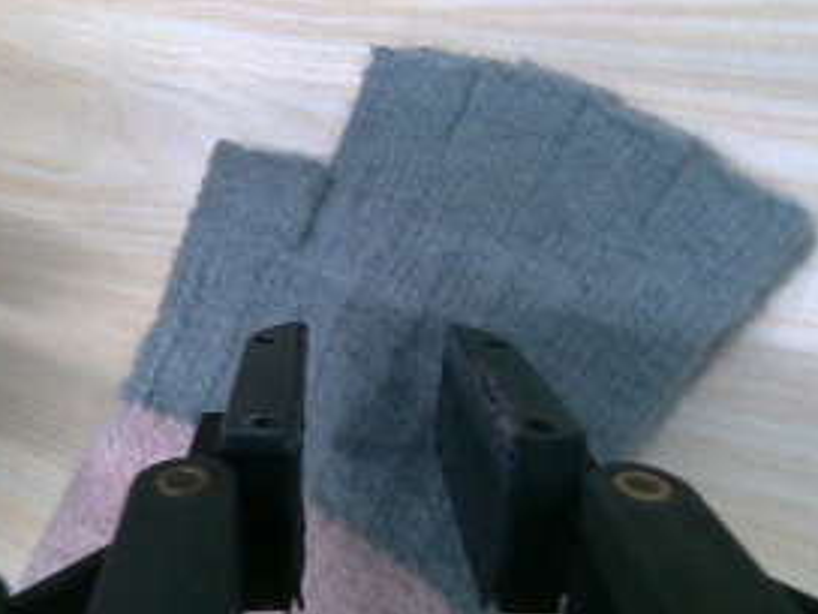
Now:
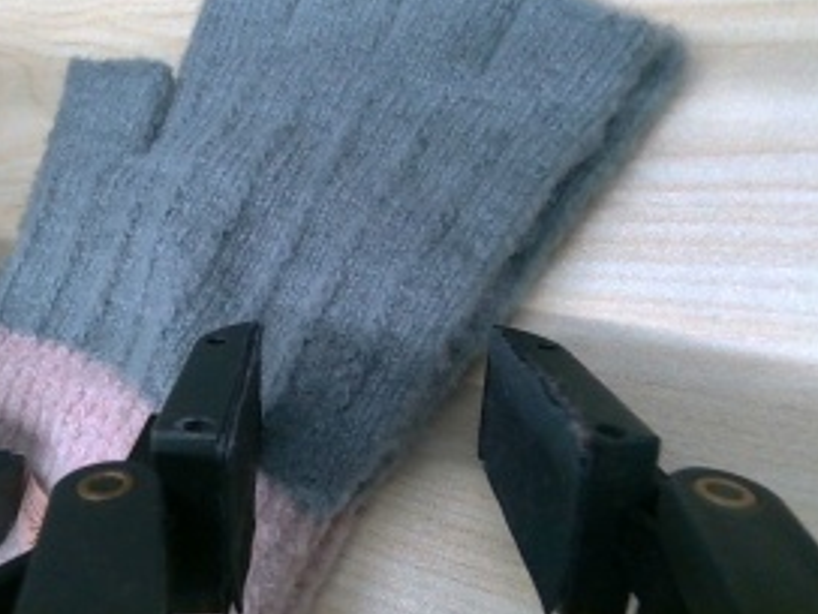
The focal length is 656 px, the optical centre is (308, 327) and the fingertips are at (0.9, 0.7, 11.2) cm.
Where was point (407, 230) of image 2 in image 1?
[573, 373]
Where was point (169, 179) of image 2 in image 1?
[333, 285]
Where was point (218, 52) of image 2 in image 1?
[375, 160]
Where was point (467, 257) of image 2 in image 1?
[629, 407]
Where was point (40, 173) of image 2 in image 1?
[182, 252]
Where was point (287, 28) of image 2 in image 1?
[447, 148]
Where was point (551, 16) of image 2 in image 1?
[710, 188]
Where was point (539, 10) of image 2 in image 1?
[699, 180]
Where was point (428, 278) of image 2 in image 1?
[591, 421]
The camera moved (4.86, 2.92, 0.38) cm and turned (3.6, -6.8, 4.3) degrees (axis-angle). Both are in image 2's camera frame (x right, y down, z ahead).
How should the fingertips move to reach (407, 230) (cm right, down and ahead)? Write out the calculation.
In image 1: (573, 373)
Lens distortion: small
Without the rotation = (573, 373) rotated by (-3.6, 6.8, -4.3) degrees = (675, 394)
Disparity in x = 675 − 407 = 268 px
Pixels from centre = 675 − 308 = 367 px
Depth = (focal length × move right − pixels from centre × move ahead) ÷ disparity = (656 × 4.86 − 367 × 0.38) ÷ 268 = (3188.16 − 139.46) ÷ 268 = 3048.7 ÷ 268 = 11.4 cm
Right of the camera = (x − centre x) × depth ÷ focal length = (407 − 308) × 11.4 ÷ 656 = 1.7 cm
Down from the camera = (y − centre y) × depth ÷ focal length = (230 − 327) × 11.4 ÷ 656 = -1.7 cm
From the fingertips = (right, down, depth) − fingertips = (1.7, -1.7, 11.4) − (0.9, 0.7, 11.2) = (0.8, -2.4, 0.2) cm
Between the fingers? no
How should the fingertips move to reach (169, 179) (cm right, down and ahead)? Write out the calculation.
In image 1: (333, 285)
Lens distortion: small
Without the rotation = (333, 285) rotated by (-3.6, 6.8, -4.3) degrees = (410, 321)
Disparity in x = 410 − 169 = 241 px
Pixels from centre = 410 − 308 = 102 px
Depth = (focal length × move right − pixels from centre × move ahead) ÷ disparity = (656 × 4.86 − 102 × 0.38) ÷ 241 = (3188.16 − 38.76) ÷ 241 = 3149.4 ÷ 241 = 13.1 cm
Right of the camera = (x − centre x) × depth ÷ focal length = (169 − 308) × 13.1 ÷ 656 = -2.8 cm
Down from the camera = (y − centre y) × depth ÷ focal length = (179 − 327) × 13.1 ÷ 656 = -3.0 cm
From the fingertips = (right, down, depth) − fingertips = (-2.8, -3.0, 13.1) − (0.9, 0.7, 11.2) = (-3.7, -3.7, 1.9) cm
Between the fingers? no
